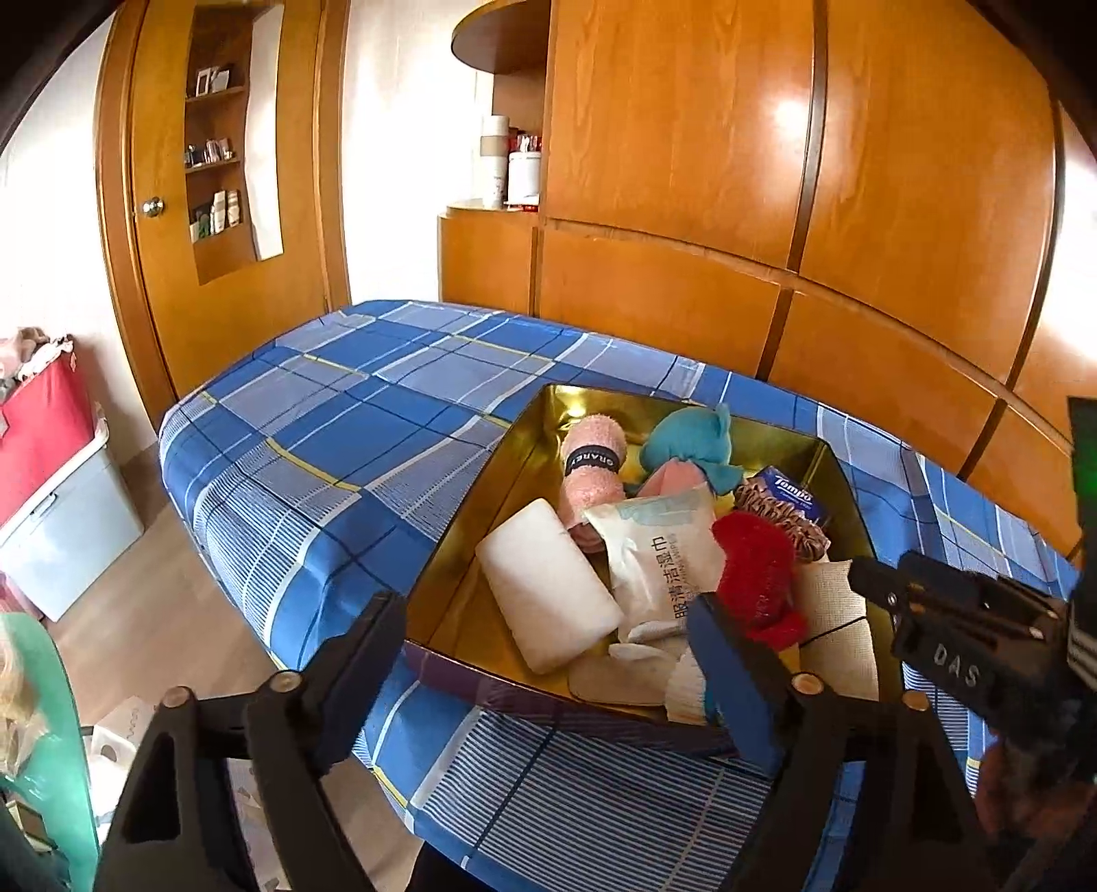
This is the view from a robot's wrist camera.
The distance between the camera and the white sponge at (557, 608) comes out to 216 mm.
The distance between the camera and the blue plush at (694, 435) comes out to 289 mm.
The span of the white sponge at (557, 608) from edge to edge is 56 mm.
